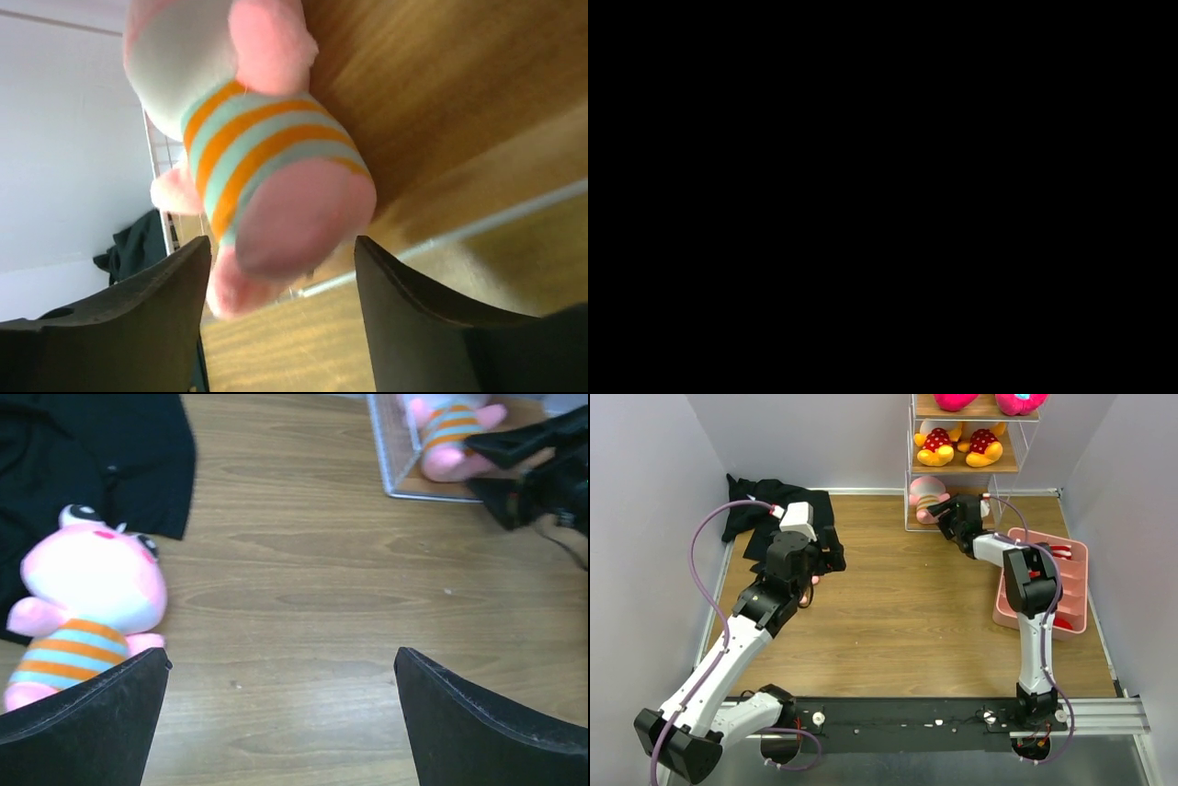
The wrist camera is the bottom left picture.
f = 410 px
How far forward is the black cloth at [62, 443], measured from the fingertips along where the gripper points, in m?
0.326 meters
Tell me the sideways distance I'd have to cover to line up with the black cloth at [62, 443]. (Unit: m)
0.240 meters to the left
